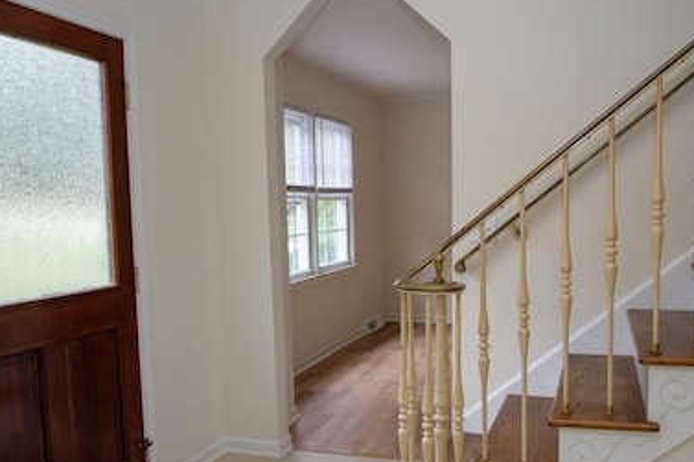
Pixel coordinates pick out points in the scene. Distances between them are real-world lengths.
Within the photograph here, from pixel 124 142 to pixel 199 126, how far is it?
55 cm

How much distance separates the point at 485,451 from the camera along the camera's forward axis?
1.91 m

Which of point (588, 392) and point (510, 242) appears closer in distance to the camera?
point (588, 392)

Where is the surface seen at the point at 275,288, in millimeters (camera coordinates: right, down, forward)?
(-381, 321, 3248)

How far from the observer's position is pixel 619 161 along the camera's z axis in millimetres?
2483

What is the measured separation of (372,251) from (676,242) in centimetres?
431

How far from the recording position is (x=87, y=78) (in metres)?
2.62

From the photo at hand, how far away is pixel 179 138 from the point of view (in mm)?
3087

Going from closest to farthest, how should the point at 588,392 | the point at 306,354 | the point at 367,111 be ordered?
the point at 588,392
the point at 306,354
the point at 367,111

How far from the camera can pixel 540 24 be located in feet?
8.52

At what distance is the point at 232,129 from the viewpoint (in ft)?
10.7

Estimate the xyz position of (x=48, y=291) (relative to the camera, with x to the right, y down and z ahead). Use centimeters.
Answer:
(-115, 25, 243)

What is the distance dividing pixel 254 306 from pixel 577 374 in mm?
1777

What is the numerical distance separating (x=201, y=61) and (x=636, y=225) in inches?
93.7

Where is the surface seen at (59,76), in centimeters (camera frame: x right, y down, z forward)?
(-112, -61, 249)

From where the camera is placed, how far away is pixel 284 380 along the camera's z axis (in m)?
3.32

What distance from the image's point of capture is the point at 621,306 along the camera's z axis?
97.9 inches

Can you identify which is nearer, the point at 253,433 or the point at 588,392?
the point at 588,392

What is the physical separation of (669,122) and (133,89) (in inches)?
94.8

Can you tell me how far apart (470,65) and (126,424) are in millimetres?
2315

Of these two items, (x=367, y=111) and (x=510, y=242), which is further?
(x=367, y=111)

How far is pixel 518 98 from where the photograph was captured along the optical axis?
2654 millimetres

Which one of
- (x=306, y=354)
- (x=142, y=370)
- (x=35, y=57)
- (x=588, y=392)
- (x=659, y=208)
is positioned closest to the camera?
(x=659, y=208)
